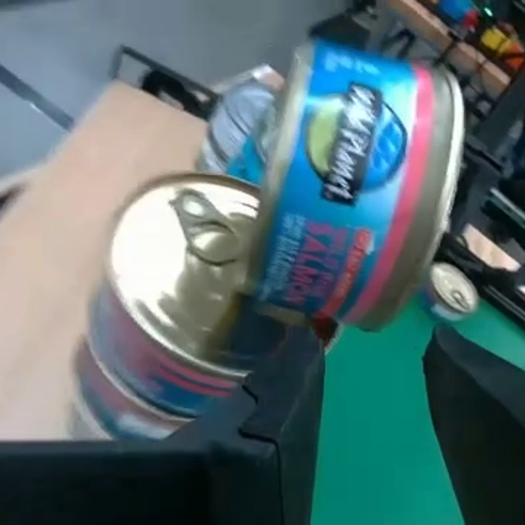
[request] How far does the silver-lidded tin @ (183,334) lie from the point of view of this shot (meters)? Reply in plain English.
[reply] The distance from the camera to the silver-lidded tin @ (183,334) is 0.144 m.
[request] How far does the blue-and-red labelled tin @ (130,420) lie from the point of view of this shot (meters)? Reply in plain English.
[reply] The distance from the camera to the blue-and-red labelled tin @ (130,420) is 0.175 m.
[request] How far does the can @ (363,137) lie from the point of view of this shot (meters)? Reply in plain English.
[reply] The distance from the camera to the can @ (363,137) is 0.117 m.
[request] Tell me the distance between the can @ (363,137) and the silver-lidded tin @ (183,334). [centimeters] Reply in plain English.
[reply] The actual distance between the can @ (363,137) and the silver-lidded tin @ (183,334) is close to 7.9 cm.
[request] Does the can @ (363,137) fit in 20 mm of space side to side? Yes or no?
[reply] No
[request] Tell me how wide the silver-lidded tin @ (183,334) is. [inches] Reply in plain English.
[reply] Side to side, the width of the silver-lidded tin @ (183,334) is about 1.9 in.
